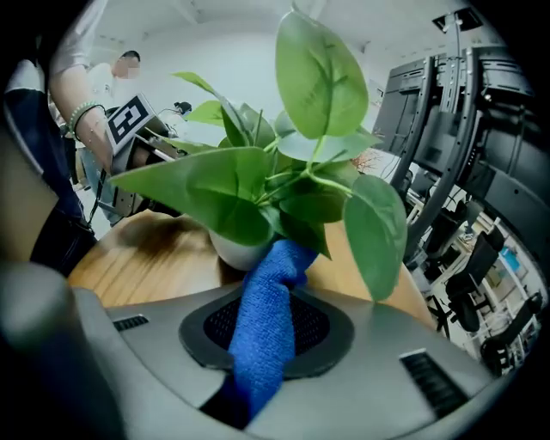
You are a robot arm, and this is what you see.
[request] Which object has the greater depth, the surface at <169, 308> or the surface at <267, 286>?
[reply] My answer is the surface at <267, 286>.
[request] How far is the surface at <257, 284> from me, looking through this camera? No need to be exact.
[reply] Around 3 inches.
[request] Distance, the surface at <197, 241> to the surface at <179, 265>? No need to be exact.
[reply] Around 2 inches.
